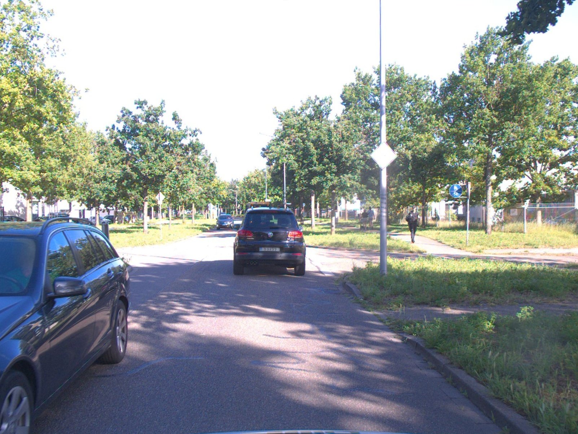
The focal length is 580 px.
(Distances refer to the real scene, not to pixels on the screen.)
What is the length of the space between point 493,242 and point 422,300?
1871cm

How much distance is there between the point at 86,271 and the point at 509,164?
112 ft

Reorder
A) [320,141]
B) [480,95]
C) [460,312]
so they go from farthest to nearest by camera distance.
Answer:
[320,141] > [480,95] > [460,312]

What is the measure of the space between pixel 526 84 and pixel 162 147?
26.0 m

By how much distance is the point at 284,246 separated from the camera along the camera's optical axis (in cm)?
1387

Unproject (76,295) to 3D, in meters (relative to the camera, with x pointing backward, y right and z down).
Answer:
(-4.64, -1.70, 0.60)

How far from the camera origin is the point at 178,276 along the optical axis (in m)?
14.5

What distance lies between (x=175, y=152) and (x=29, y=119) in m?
24.9

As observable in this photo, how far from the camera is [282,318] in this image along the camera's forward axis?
8.77m

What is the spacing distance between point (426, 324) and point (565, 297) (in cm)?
355

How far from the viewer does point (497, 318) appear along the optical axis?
744 centimetres

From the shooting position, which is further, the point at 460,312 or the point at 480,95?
the point at 480,95

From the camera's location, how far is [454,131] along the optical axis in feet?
98.3

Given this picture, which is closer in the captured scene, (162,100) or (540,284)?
(540,284)

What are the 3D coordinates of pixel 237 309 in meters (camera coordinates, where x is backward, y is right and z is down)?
(-9.50, -0.85, 1.43)

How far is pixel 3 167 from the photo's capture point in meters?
35.6

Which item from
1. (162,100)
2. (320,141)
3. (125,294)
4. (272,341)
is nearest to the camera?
(125,294)

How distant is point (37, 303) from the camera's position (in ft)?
13.5

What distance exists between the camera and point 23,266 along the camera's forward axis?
21.6 ft

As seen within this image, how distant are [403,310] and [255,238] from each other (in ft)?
20.6

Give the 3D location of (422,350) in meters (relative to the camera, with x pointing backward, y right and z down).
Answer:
(-6.72, 1.53, 1.46)

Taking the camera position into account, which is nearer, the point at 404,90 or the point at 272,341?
the point at 272,341

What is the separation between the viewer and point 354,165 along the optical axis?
113 feet
